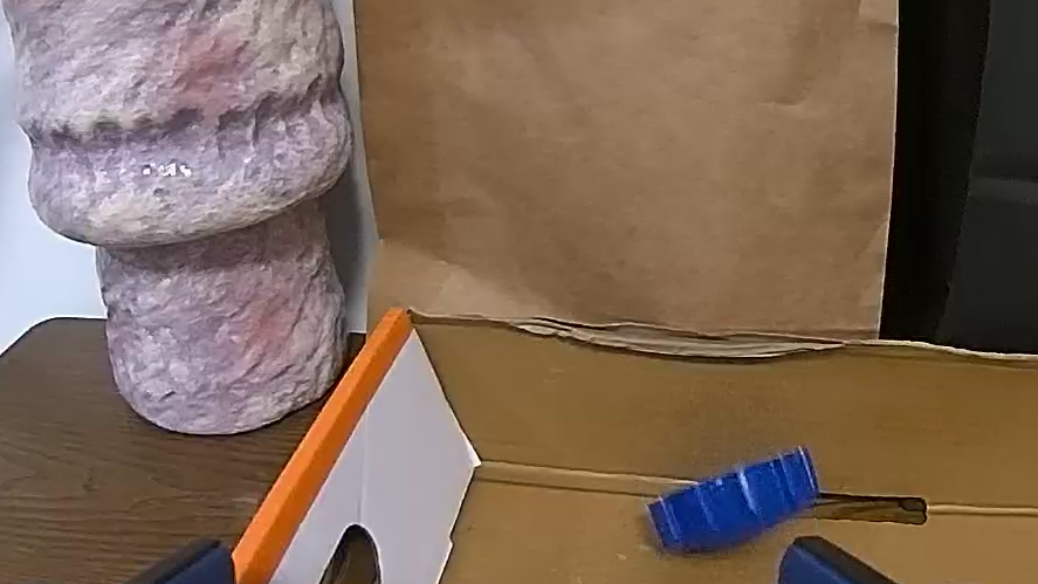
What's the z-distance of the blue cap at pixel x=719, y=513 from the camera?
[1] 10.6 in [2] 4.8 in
[1] 10.6 in
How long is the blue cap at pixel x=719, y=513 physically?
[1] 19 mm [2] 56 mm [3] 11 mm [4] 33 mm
[2] 56 mm
